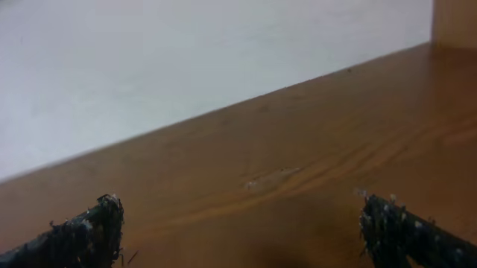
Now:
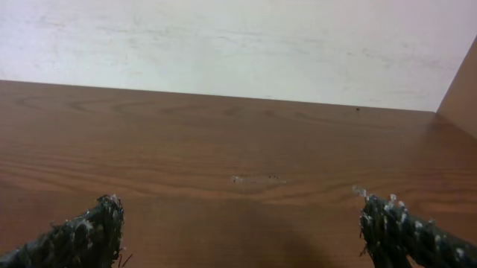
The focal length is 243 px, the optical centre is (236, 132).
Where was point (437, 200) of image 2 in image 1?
[457, 130]
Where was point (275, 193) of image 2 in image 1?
[291, 183]
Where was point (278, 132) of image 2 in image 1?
[278, 124]
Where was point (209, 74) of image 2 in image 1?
[196, 95]
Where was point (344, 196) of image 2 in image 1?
[360, 162]
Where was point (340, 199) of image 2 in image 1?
[356, 165]
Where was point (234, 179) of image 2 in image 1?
[248, 184]
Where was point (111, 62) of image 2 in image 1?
[105, 120]
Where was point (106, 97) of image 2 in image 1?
[112, 153]
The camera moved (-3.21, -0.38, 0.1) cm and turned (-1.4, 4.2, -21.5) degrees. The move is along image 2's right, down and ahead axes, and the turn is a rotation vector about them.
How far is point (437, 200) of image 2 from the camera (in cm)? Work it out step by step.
In image 1: (457, 130)
Lens distortion: small
Corrected for the turn = (457, 130) rotated by (1.4, -4.2, 21.5) degrees = (414, 197)
Disparity in x = 414 − 437 = -23 px
Pixels from centre = 414 − 236 = 178 px
Depth = (focal length × move right − pixels from centre × move ahead) ÷ disparity = (243 × (-3.21) − 178 × 0.1) ÷ (-23) = (-780.03 − 17.8) ÷ (-23) = -797.83 ÷ (-23) = 34.7 cm
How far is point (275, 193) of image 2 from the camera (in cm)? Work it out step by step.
In image 1: (291, 183)
Lens distortion: small
Corrected for the turn = (291, 183) rotated by (1.4, -4.2, 21.5) degrees = (252, 189)
Disparity in x = 252 − 275 = -23 px
Pixels from centre = 252 − 236 = 16 px
Depth = (focal length × move right − pixels from centre × move ahead) ÷ disparity = (243 × (-3.21) − 16 × 0.1) ÷ (-23) = (-780.03 − 1.6) ÷ (-23) = -781.63 ÷ (-23) = 34.0 cm
